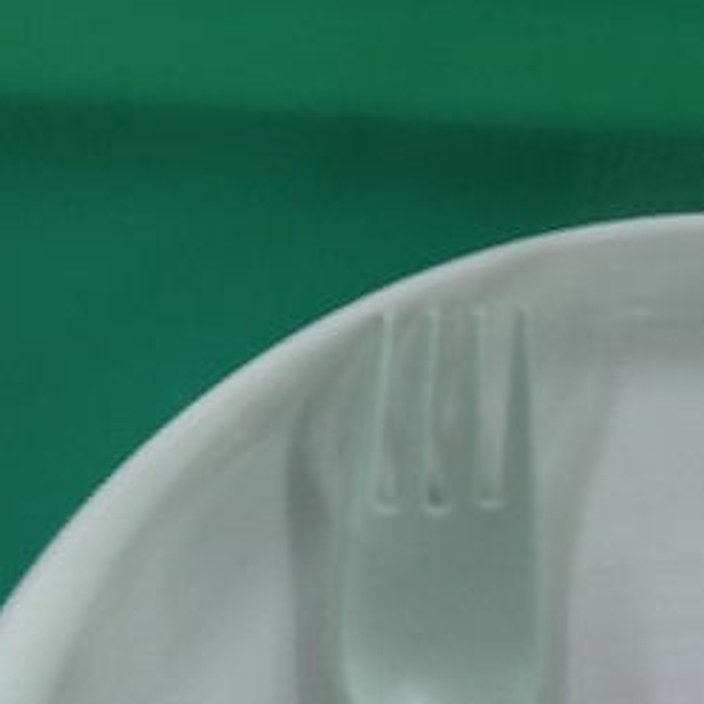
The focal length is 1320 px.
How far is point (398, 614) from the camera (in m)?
0.148
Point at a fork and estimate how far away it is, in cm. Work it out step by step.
Position in the image: (435, 546)
Endpoints: (333, 641), (543, 641)
Size in the image = 543 - 333 = 210 px
True size ≈ 2.4 cm
Depth = focal length * true size / size in the image = 1320 * 2.4 / 210 = 15.1 cm
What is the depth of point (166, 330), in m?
0.160
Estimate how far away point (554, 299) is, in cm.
14.7
